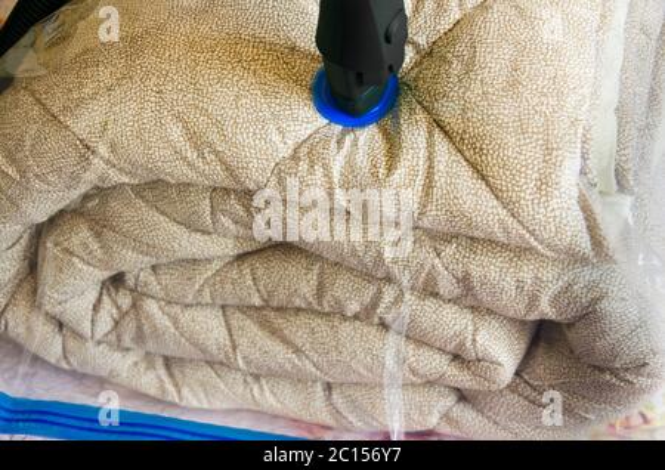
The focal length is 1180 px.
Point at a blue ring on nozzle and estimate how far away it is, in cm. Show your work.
Pixel: (345, 117)
Opposite edges: (314, 101), (393, 107)
Span in the image = √((393 - 314)² + (107 - 101)²) = 79 px
Actual span ≈ 6.3 cm
Depth = focal length · actual span / span in the image = 1180 · 6.3 / 79 = 94.1 cm
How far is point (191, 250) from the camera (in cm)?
104.0
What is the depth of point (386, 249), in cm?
96.1
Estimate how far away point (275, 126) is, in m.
0.92
